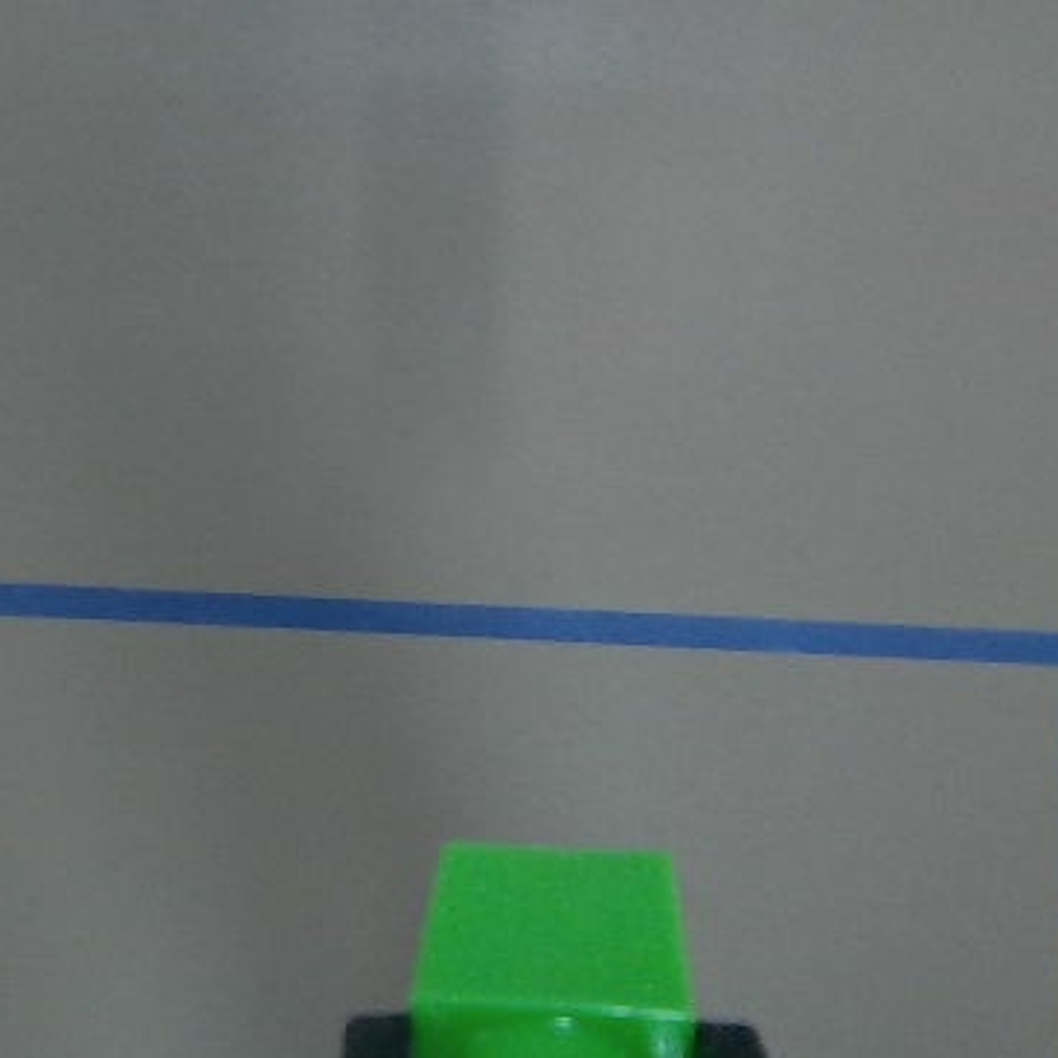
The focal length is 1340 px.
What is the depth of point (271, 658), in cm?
40.2
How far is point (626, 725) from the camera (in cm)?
40.2
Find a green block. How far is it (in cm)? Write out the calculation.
Pixel: (550, 954)
Endpoints: (422, 956), (681, 956)
Span in pixels = 681 - 422 = 259 px
Actual span ≈ 3.0 cm
Distance from the camera = focal length · actual span / span in pixels = 1340 · 3.0 / 259 = 15.5 cm
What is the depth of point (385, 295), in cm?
40.3
